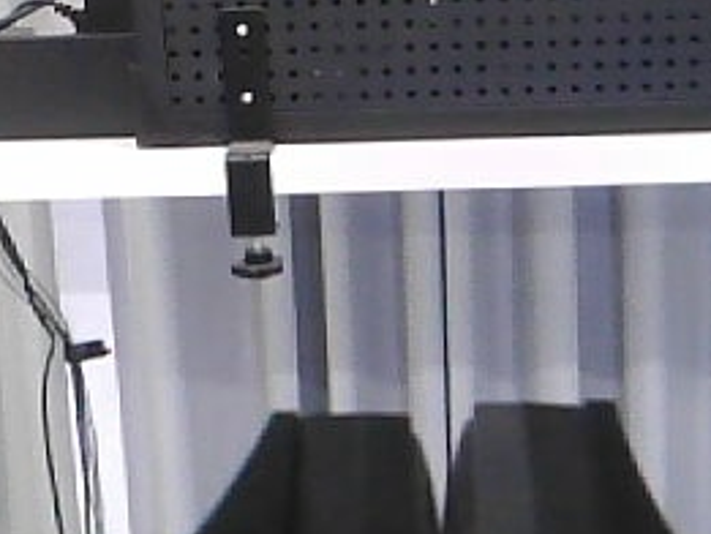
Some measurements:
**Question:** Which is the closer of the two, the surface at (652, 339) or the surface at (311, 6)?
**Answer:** The surface at (311, 6)

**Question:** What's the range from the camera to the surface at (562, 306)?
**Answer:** Around 1.62 metres

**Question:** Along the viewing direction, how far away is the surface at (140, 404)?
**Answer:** Around 1.72 metres

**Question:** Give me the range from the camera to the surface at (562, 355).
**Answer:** Around 1.65 metres

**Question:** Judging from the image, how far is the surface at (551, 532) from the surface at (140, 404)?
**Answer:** Around 1.65 metres

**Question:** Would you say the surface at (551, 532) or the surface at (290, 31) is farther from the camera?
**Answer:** The surface at (290, 31)

